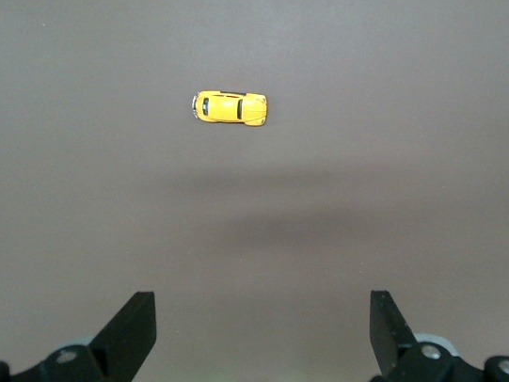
[INFO] fingertip plane to the yellow beetle car at pixel (214, 106) (meters): 0.38
[INFO] hand lateral shift for the yellow beetle car at pixel (214, 106) (meters; positive means left): +0.10
[INFO] fingers-to-yellow beetle car at pixel (214, 106) vertical offset, gripper frame (meters; count up as positive): +0.11
